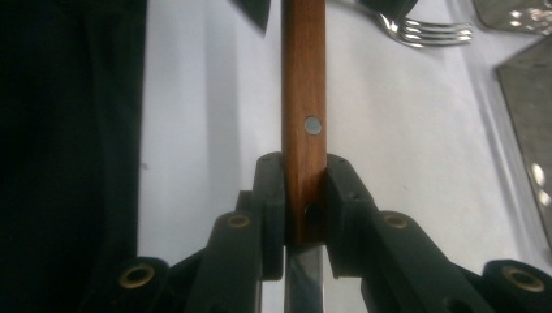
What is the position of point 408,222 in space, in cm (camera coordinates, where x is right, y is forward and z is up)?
(3.1, 6.7, -1.5)

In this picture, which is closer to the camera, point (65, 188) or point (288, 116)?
point (288, 116)

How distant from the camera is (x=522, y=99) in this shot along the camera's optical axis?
0.194 m

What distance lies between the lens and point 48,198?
0.144 metres

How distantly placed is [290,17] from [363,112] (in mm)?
106

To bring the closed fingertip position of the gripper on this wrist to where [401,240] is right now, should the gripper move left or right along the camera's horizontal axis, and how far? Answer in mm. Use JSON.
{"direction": "right", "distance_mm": 18}

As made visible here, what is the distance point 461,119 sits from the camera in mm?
194

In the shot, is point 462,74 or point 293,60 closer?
point 293,60

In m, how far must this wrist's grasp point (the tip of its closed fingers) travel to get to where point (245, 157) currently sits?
0.045

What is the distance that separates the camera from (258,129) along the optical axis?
0.155 meters

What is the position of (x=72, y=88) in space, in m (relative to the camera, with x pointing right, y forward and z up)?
(-0.119, 0.165, 0.040)

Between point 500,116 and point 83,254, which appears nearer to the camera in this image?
point 83,254

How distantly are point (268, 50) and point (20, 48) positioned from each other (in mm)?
142

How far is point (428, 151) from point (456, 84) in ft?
0.204

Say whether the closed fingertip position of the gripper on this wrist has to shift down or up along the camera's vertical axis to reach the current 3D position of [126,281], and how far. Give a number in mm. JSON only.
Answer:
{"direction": "down", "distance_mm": 17}

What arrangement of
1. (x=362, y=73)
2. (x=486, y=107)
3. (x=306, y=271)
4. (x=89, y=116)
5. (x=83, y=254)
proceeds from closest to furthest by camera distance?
(x=306, y=271), (x=83, y=254), (x=89, y=116), (x=362, y=73), (x=486, y=107)

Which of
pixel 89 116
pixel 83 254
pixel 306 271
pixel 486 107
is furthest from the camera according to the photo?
pixel 486 107

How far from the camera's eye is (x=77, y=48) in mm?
168

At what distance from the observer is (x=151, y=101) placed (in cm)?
14.4

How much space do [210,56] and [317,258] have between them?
0.127 meters

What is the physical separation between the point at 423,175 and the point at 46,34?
24.4cm

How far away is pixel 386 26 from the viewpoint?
0.195m

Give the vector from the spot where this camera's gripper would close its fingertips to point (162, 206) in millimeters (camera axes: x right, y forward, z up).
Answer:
(-62, 20, -17)

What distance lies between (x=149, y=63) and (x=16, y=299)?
0.407ft

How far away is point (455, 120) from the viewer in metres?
0.192

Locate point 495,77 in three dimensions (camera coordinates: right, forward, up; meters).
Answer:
(0.167, 0.213, 0.060)

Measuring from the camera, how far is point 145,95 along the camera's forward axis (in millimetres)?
144
